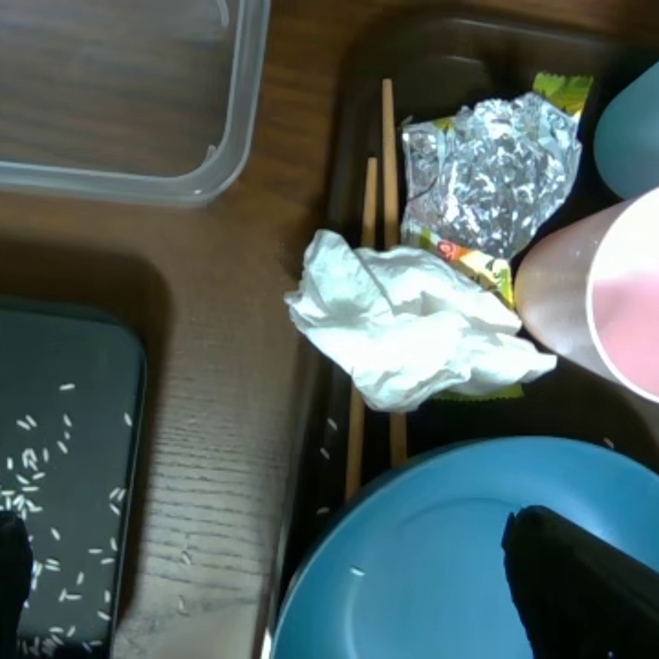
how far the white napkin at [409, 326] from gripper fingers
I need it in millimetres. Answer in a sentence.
The distance from the fingertips to the white napkin is 164 mm.
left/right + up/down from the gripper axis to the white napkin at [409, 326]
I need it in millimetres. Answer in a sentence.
Aligning the claw with the white napkin at [409, 326] in gripper coordinates takes 58 mm right and 34 mm down.
